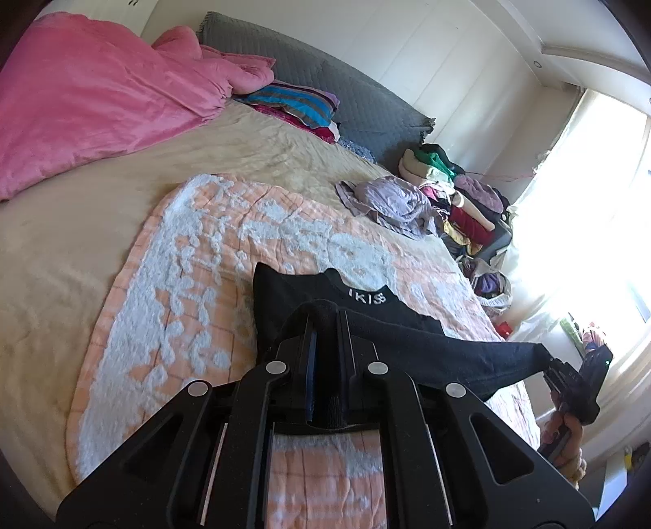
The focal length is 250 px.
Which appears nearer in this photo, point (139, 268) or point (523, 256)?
point (139, 268)

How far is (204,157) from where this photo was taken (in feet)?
1.81

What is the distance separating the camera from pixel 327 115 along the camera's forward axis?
4.884ft

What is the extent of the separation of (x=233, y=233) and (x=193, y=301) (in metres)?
0.15

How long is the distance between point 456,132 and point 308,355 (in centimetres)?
270.2

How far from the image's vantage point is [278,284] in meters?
0.31

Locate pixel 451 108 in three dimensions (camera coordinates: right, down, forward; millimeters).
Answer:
(1230, -1472, 1884)

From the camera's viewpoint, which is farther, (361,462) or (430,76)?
(430,76)

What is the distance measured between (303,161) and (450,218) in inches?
51.86

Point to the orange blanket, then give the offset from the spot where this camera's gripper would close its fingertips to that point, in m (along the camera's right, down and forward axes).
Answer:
(171, 309), offset (-0.171, 0.021, 0.107)

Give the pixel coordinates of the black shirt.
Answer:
(407, 330)

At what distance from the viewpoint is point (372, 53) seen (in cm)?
158.1

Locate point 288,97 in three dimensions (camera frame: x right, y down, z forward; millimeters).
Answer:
(-235, -1049, 1364)

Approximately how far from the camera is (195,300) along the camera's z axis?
0.26m

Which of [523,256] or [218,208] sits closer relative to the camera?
[218,208]

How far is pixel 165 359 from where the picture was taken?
19.8cm

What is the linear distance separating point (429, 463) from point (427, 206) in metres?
1.06

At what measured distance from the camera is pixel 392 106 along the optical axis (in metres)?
1.73

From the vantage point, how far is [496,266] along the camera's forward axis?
1.75 meters
